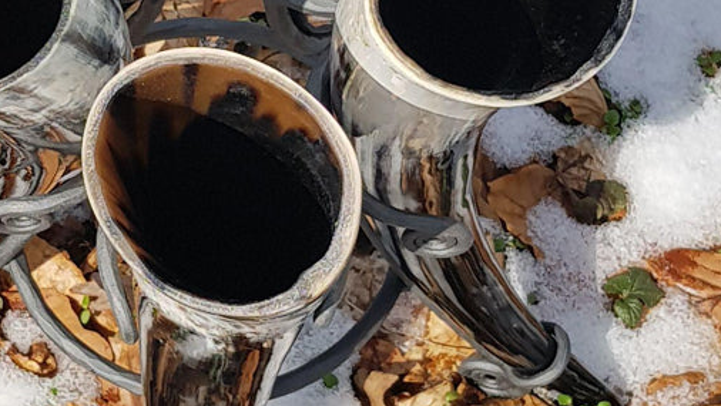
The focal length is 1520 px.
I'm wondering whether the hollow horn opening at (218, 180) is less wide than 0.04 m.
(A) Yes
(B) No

B

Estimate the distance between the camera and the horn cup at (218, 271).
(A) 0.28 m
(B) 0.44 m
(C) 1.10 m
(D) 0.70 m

B

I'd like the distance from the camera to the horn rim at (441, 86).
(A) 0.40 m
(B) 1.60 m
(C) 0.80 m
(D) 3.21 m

A

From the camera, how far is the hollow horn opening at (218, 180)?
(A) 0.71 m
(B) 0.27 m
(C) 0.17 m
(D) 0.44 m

D

